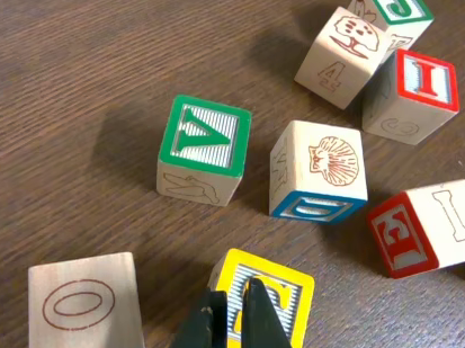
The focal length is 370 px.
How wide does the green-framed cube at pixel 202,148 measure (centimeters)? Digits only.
3.1
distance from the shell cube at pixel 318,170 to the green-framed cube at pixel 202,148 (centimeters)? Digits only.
4.4
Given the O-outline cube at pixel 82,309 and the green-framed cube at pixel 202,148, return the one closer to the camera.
O-outline cube
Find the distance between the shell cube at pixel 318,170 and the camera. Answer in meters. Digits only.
0.136
